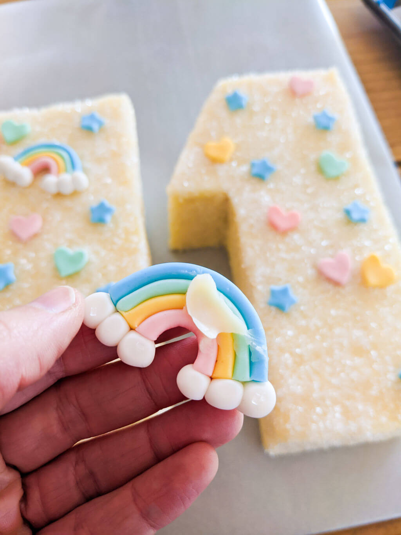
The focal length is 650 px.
Question: How far away does the white frosting blob at pixel column 210, row 309 sit from the point where this was shot?
Answer: Its depth is about 162 mm.

Question: In this picture, how far from the camera is the blue fondant stripe at pixel column 221, row 287?
Answer: Somewhere near 167 mm.

Question: Looking at this photo, what's the depth of the pink fondant stripe at pixel column 187, row 323?
Answer: 169 mm.

Question: Estimate the distance from the camera to point column 314, row 339.
Answer: 204 mm from the camera.

Question: How far from the pink fondant stripe at pixel column 187, row 323 is the white frosting blob at pixel column 210, row 309?
Answer: The distance is about 10 mm.

Question: What's the distance to point column 22, row 450 from the camera position?
Answer: 174 mm or so.

